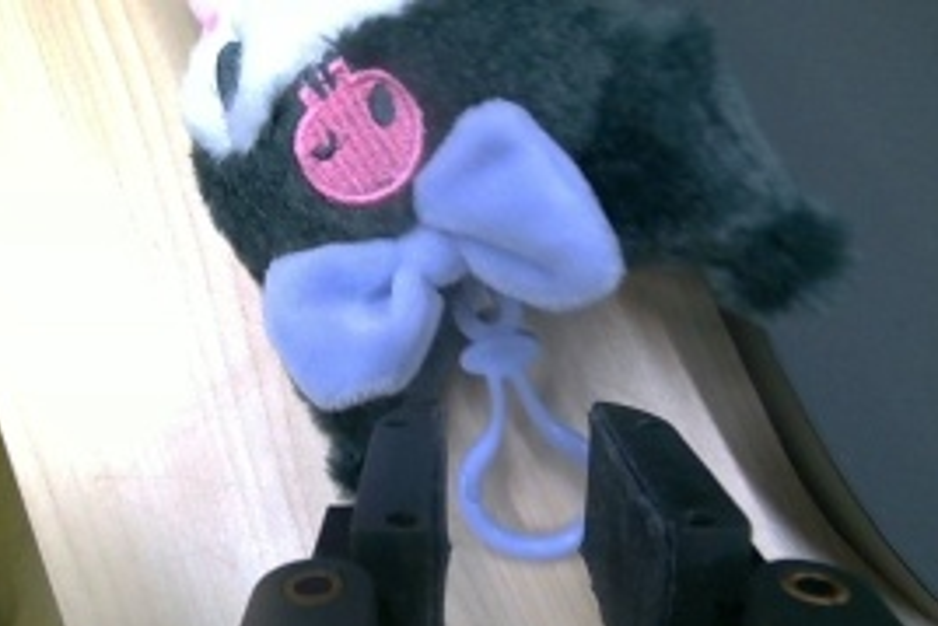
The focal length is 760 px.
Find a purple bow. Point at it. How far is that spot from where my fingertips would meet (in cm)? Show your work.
Where the fingertips would meet: at (510, 463), depth ≈ 11.2 cm
Purple bow: at (509, 229), depth ≈ 9.8 cm
Forward = object depth - fingertip depth = 9.8 - 11.2 = -1.4 cm
Right of the fingertips ≈ -0.1 cm
Down from the fingertips ≈ -3.1 cm
Straight-line distance = sqrt(forward^2 + right^2 + down^2) = sqrt((-1.4)^2 + (-0.1)^2 + (-3.1)^2) = 3.4 cm
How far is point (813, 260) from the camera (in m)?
0.095
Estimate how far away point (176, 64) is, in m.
0.159
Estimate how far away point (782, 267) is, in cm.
9.6
